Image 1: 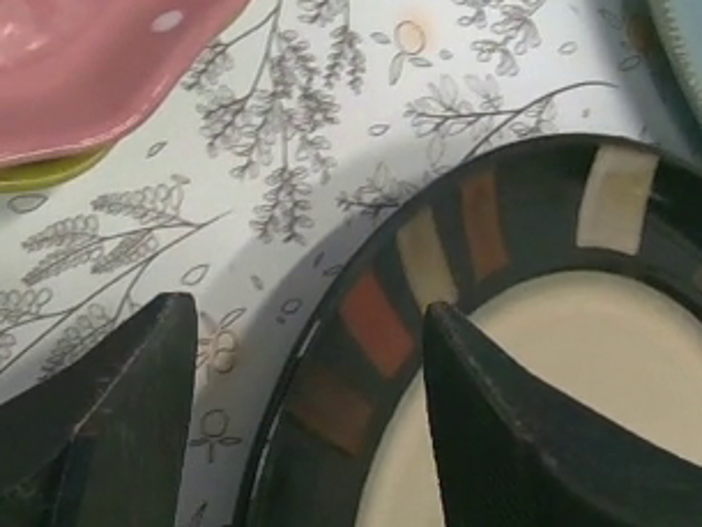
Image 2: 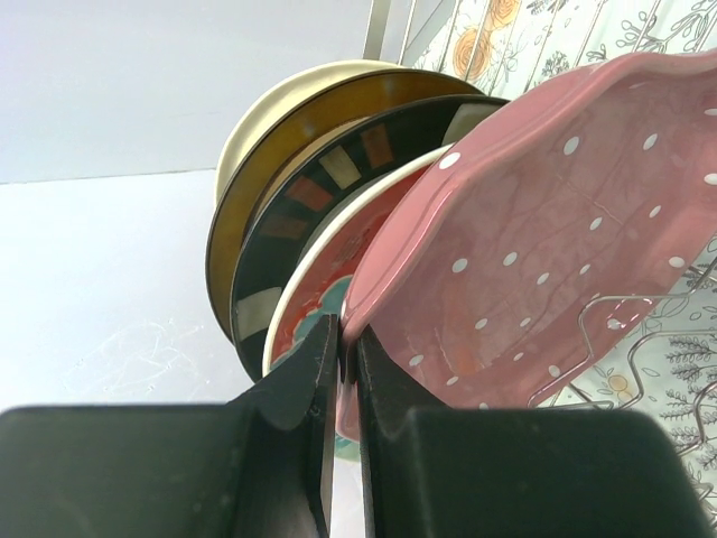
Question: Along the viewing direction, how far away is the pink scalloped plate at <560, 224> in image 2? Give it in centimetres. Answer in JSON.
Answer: {"value_cm": 18.0}

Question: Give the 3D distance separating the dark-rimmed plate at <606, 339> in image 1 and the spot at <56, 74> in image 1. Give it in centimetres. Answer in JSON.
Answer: {"value_cm": 15.6}

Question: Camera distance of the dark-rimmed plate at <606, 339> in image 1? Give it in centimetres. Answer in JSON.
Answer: {"value_cm": 23.8}

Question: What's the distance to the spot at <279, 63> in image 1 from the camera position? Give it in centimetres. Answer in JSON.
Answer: {"value_cm": 20.4}

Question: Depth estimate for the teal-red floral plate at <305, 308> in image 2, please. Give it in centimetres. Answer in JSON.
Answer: {"value_cm": 19.1}

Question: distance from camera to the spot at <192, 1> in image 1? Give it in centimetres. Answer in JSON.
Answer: {"value_cm": 15.3}

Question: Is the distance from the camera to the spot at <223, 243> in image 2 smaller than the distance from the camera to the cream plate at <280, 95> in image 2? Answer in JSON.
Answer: {"value": true}

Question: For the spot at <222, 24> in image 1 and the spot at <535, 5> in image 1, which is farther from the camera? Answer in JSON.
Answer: {"value": "spot at <535, 5> in image 1"}

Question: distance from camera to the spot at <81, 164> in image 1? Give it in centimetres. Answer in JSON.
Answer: {"value_cm": 14.9}

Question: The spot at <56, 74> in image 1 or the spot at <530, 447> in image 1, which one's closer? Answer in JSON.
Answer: {"value": "spot at <530, 447> in image 1"}

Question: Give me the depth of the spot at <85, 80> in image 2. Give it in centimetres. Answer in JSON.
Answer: {"value_cm": 34.2}

